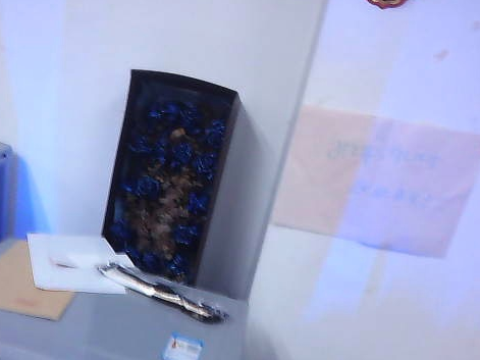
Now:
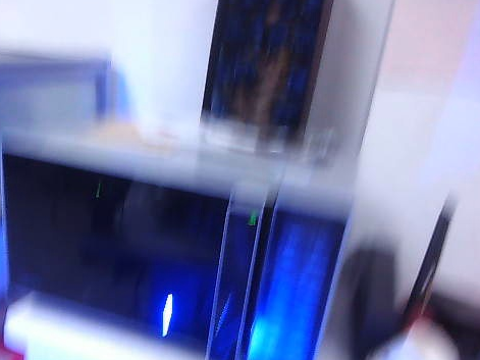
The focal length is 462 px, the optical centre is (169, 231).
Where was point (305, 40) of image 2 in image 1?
[206, 162]
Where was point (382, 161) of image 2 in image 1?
[273, 289]
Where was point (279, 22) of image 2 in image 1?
[183, 141]
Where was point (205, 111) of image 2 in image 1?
[108, 217]
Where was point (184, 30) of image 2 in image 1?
[91, 126]
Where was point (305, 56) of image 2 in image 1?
[206, 177]
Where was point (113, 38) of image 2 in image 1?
[16, 123]
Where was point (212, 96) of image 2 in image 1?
[115, 205]
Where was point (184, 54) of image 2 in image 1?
[91, 149]
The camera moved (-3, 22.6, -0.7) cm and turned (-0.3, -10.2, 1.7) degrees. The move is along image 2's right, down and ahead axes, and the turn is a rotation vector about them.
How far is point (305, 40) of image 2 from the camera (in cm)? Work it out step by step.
Same point in image 1: (206, 162)
Lens distortion: small
With the camera's turn undone = (206, 162) rotated by (0.3, 10.2, -1.7) degrees = (289, 155)
Shift in y = 155 - 40 = 115 px
Pixels from centre = 155 - 231 = -76 px
Depth = (focal length * move down - pixels from centre * move ahead) / shift = (462 * 22.6 - (-76) * (-0.7)) / 115 = (10441.2 - 53.2) / 115 = 10388 / 115 = 90.3 cm
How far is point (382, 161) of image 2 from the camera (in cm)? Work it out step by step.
Same point in image 1: (273, 289)
Lens distortion: small
With the camera's turn undone = (273, 289) rotated by (0.3, 10.2, -1.7) degrees = (366, 285)
Shift in y = 285 - 161 = 124 px
Pixels from centre = 285 - 231 = 54 px
Depth = (focal length * move down - pixels from centre * move ahead) / shift = (462 * 22.6 - 54 * (-0.7)) / 124 = (10441.2 - (-37.8)) / 124 = 10479 / 124 = 84.5 cm
